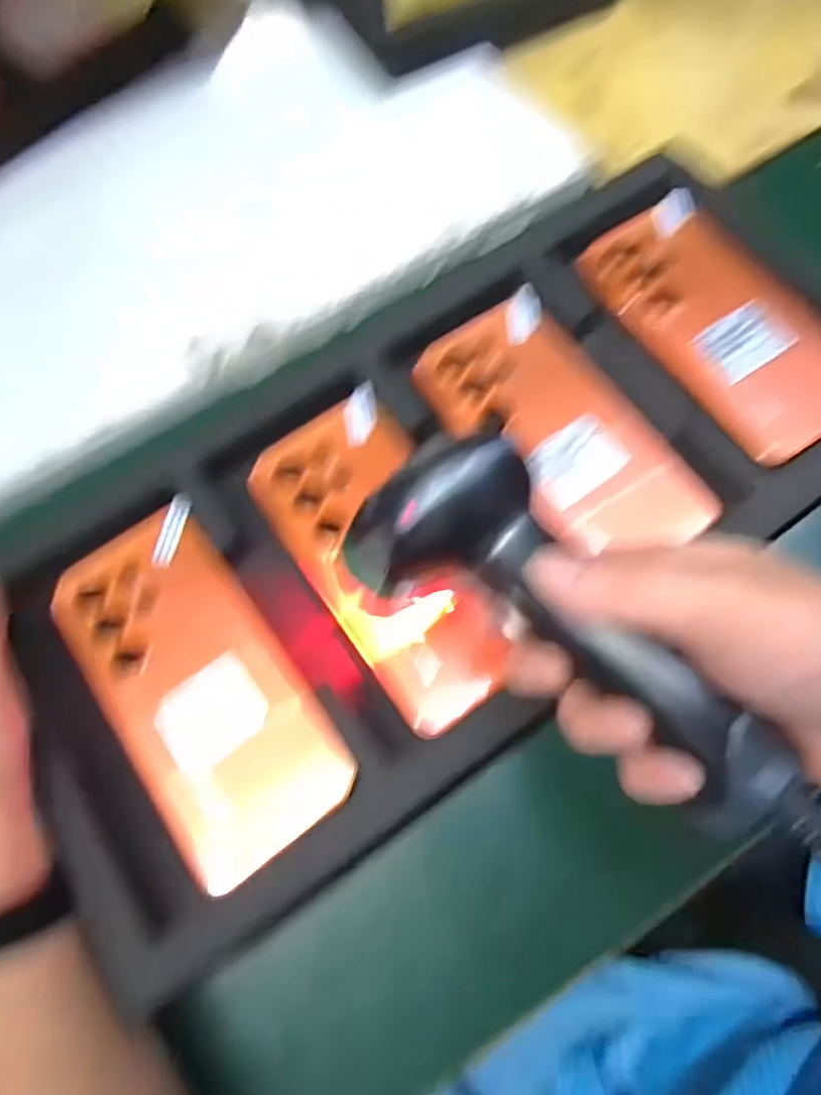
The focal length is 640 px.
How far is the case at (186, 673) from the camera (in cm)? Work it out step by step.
Endpoints: (103, 544), (294, 842)
Real size ≈ 16.8 cm
Apparent size = √((294 - 103)² + (842 - 544)²) = 354 px
Distance from the camera = focal length · real size / apparent size = 640 · 16.8 / 354 = 30.4 cm
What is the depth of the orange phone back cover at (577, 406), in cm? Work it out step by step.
Endpoints: (478, 314), (681, 541)
Real size ≈ 16.3 cm
Apparent size = √((681 - 478)² + (541 - 314)²) = 305 px
Distance from the camera = focal length · real size / apparent size = 640 · 16.3 / 305 = 34.2 cm
